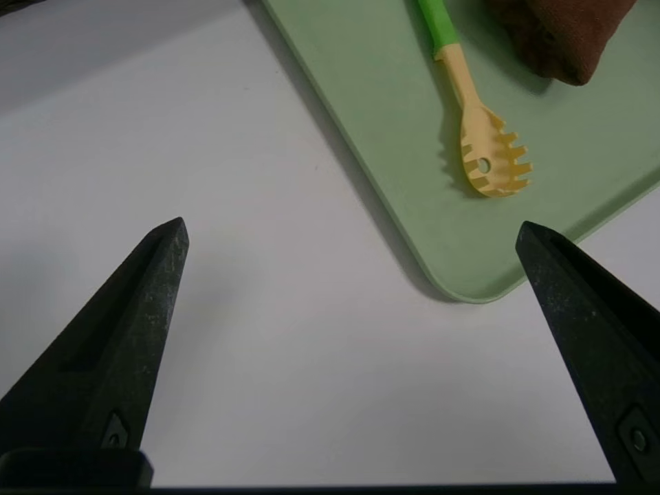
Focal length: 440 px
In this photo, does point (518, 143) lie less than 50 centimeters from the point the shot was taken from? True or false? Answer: true
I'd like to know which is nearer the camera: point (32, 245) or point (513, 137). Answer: point (32, 245)
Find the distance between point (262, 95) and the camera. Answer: roughly 25.9 centimeters
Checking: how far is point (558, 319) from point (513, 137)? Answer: roughly 19.3 centimeters
